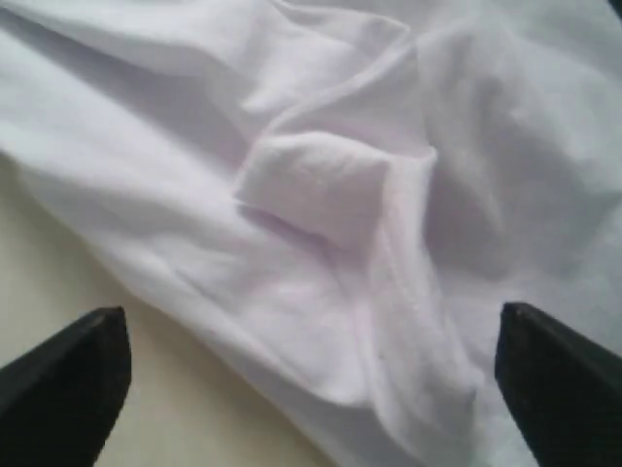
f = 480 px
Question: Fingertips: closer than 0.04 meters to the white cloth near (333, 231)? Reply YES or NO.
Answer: NO.

